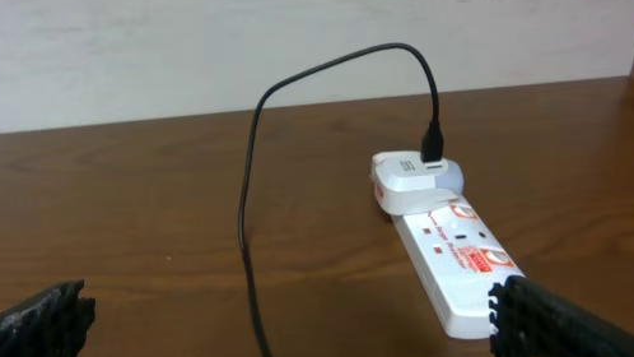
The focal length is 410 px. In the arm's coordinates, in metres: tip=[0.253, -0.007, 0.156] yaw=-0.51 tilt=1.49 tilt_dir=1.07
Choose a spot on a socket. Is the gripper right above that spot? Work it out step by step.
Socket: at (457, 264)
Spot straight below the gripper: below the picture
Offset right in the picture ≈ 0.108 m
Offset up in the picture ≈ 0.152 m
Picture right, in the arm's axes = (cos(yaw), sin(yaw)) = (cos(-0.51), sin(-0.51)) = (0.873, -0.488)
Picture up, in the arm's axes = (-sin(yaw), cos(yaw)) = (0.488, 0.873)
Move = offset right * picture right + offset up * picture up = 0.108 * (0.873, -0.488) + 0.152 * (0.488, 0.873) = (0.168, 0.080) m
New position = tip + move = (0.253, -0.007) + (0.168, 0.080) = (0.421, 0.073) m
Distance to move = sqrt(0.168^2 + 0.080^2) = 0.186 m
Lined up (within 0.02 m)? 0.186 >= 0.02, so no
